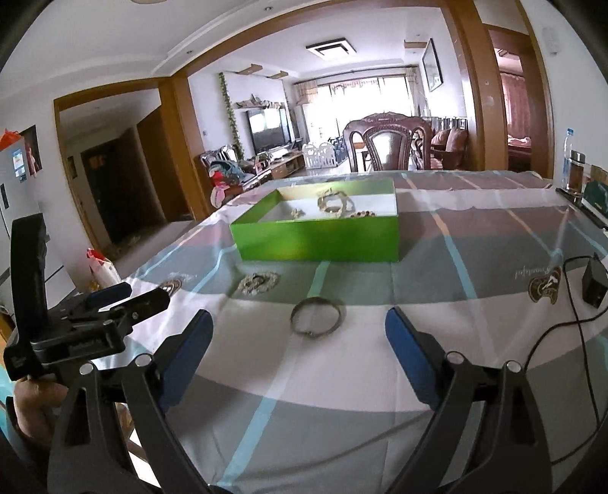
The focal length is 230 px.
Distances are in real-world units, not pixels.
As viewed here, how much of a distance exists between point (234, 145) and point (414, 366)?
4.349 meters

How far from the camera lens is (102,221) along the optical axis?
10.832ft

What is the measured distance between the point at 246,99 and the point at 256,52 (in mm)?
1120

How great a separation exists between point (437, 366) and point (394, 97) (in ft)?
20.780

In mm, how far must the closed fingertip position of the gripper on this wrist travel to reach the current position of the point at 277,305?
179

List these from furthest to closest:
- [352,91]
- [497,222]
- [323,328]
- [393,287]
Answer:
[352,91]
[497,222]
[393,287]
[323,328]

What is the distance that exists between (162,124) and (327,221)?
3899 mm

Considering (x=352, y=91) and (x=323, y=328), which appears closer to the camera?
(x=323, y=328)

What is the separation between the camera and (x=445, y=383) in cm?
6.0

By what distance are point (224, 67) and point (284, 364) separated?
4.494 m

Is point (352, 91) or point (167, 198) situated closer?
point (167, 198)

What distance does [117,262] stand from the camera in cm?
282.3

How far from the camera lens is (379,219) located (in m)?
0.298

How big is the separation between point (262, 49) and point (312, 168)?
281.5cm

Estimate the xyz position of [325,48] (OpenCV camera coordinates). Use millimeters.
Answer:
(453, -3598, 3069)

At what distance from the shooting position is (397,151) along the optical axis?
1002mm

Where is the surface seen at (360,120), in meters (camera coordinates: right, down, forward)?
(0.296, -0.633, 1.024)

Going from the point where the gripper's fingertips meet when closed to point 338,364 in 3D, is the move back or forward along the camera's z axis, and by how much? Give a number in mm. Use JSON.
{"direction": "forward", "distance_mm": 77}

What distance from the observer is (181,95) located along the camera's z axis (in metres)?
2.540

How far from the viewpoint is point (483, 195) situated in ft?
1.471

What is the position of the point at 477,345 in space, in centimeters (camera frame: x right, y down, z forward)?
(17.9, 10.0, 17.2)

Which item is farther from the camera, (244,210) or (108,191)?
(108,191)

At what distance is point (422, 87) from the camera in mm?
4147

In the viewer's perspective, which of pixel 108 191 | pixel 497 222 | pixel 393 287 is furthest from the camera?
pixel 108 191

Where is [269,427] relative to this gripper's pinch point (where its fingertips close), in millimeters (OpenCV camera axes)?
(-28, 120, 28)

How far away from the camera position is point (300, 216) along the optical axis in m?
0.543

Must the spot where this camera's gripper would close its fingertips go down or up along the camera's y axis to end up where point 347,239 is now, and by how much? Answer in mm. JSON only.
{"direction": "up", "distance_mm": 47}
